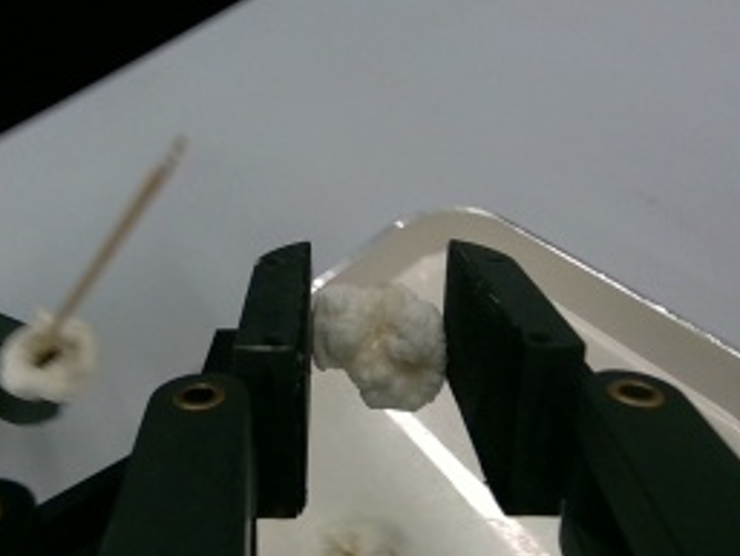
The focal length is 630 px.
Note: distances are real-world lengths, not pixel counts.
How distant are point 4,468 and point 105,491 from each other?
211 mm

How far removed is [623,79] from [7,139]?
399 millimetres

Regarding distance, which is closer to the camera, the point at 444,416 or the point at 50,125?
the point at 444,416

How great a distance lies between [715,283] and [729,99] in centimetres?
10.3

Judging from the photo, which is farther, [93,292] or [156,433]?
[93,292]

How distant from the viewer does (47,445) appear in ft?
0.78

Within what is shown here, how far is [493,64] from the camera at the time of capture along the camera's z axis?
334mm

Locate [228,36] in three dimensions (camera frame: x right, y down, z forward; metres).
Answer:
(-0.105, -0.180, 0.453)

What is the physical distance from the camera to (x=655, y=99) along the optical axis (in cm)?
28.1

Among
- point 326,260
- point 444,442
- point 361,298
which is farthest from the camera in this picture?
point 326,260

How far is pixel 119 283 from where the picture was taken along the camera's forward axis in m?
0.29

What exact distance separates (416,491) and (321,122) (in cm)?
21.6

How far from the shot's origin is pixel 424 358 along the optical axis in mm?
92

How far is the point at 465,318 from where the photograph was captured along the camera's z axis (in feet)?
0.30

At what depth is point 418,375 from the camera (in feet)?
0.30

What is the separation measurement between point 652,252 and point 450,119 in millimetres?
124

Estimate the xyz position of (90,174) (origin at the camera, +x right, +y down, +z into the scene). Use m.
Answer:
(-0.170, -0.063, 0.367)

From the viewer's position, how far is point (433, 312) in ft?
0.32

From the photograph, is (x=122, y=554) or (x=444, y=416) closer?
(x=122, y=554)

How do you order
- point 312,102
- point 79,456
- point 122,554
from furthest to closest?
point 312,102
point 79,456
point 122,554

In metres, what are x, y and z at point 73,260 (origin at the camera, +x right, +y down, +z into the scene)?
(-0.154, -0.009, 0.314)

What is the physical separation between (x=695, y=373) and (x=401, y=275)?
105 millimetres

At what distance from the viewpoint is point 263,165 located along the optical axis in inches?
12.83
